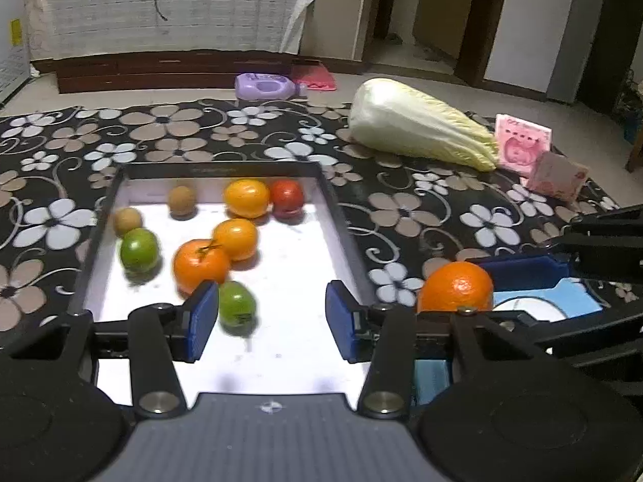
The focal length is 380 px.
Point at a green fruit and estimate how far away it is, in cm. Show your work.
Pixel: (139, 247)
Opposite edges: (119, 250), (159, 250)
Size in the image = 159 − 119 = 40 px
True size ≈ 2.8 cm
Depth = focal length × true size / size in the image = 380 × 2.8 / 40 = 26.6 cm
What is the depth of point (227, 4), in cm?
150.6
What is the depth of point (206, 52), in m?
1.63
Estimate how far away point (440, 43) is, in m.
2.92
